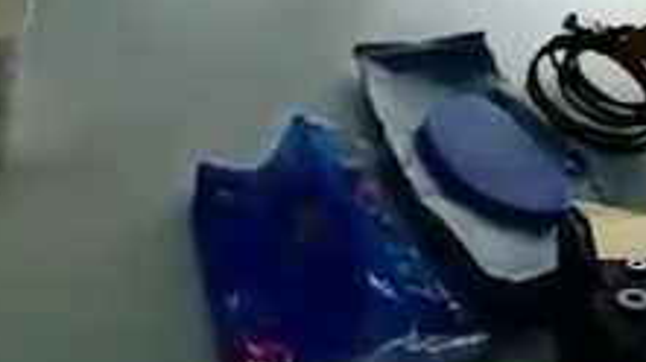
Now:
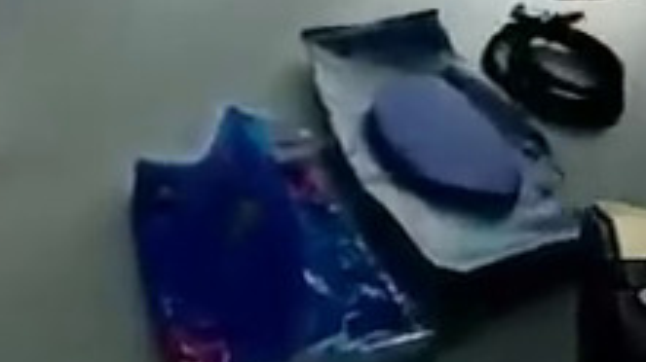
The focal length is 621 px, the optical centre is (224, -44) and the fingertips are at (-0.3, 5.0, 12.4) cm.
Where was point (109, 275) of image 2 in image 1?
[171, 275]
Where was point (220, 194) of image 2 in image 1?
[282, 199]
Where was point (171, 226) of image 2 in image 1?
[232, 228]
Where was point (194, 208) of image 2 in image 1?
[255, 212]
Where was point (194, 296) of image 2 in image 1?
[258, 297]
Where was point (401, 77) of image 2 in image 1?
[451, 95]
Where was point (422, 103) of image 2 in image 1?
[471, 121]
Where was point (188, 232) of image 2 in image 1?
[250, 234]
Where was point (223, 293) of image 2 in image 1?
[288, 294]
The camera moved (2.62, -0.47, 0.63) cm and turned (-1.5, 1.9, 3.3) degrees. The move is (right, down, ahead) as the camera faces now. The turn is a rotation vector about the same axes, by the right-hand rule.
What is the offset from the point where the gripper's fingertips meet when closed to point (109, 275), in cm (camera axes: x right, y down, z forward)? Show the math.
In image 1: (171, 275)
Lens distortion: too large to triangulate
Estimated depth ≈ 23.5 cm
Right of the camera ≈ -4.9 cm
Down from the camera ≈ 13.5 cm
Offset = (right, down, depth) - fingertips = (-4.9, 13.5, 23.5) - (-0.3, 5.0, 12.4) = (-4.6, 8.5, 11.1) cm
Between the fingers? no
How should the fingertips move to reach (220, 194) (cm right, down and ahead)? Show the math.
In image 1: (282, 199)
Lens distortion: too large to triangulate
Estimated depth ≈ 26.6 cm
Right of the camera ≈ -0.2 cm
Down from the camera ≈ 10.7 cm
Offset = (right, down, depth) - fingertips = (-0.2, 10.7, 26.6) - (-0.3, 5.0, 12.4) = (0.1, 5.7, 14.2) cm
Between the fingers? no
